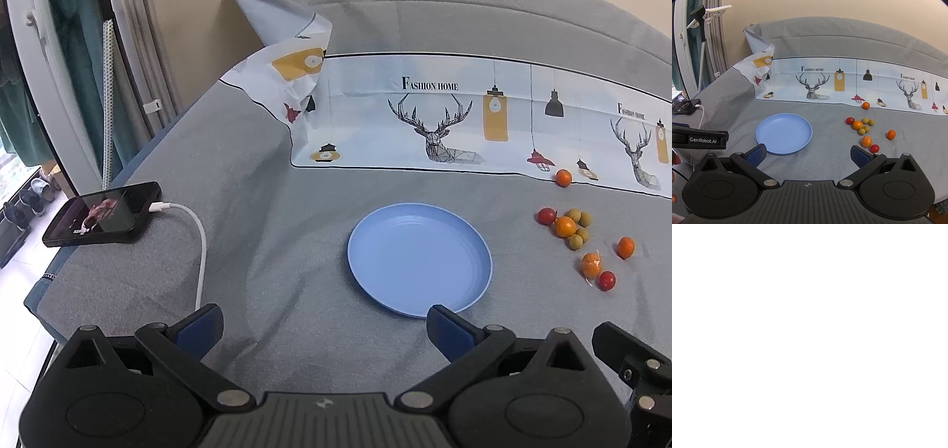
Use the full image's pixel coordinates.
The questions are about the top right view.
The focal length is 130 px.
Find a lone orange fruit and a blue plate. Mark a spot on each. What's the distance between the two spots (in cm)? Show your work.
Lone orange fruit: at (891, 134), depth: about 41.4 cm
Blue plate: at (784, 133), depth: about 45.3 cm
Difference in the image plane: about 40.3 cm
Depth difference = 45.3 - 41.4 = 3.9 cm
Total distance = sqrt(difference in the image plane^2 + depth difference^2) = sqrt(40.3^2 + 3.9^2) = 40.5 cm
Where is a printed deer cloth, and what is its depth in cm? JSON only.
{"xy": [844, 82], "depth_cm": 69.1}
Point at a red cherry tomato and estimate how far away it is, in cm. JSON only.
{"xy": [849, 120], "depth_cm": 49.6}
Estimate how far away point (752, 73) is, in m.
0.614
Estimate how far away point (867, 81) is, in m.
0.666
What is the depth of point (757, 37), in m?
0.626
